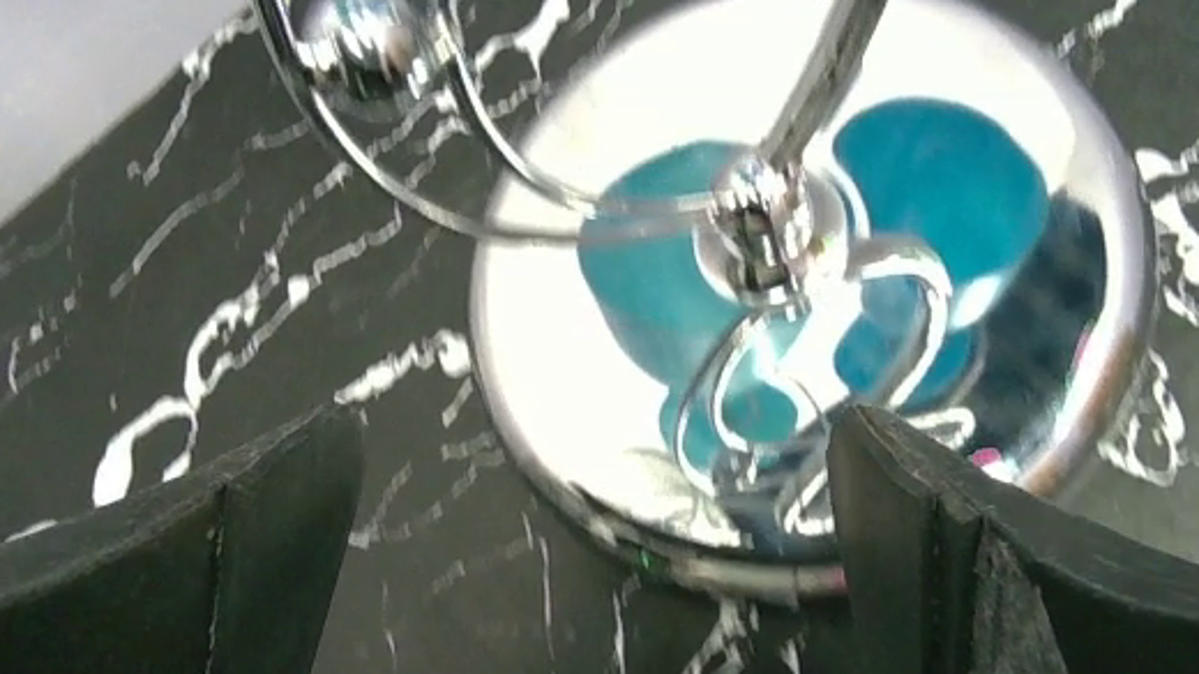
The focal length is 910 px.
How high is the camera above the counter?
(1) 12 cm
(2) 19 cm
2

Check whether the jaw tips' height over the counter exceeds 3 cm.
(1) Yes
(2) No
1

